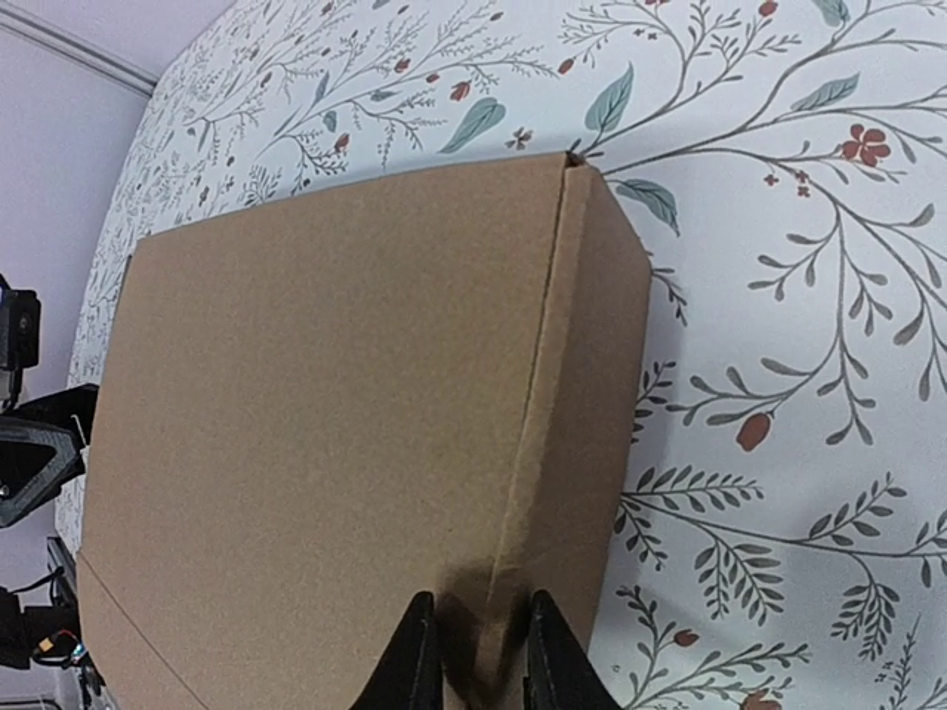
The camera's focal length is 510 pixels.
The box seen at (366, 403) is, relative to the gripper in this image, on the left.
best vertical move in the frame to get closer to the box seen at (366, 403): up
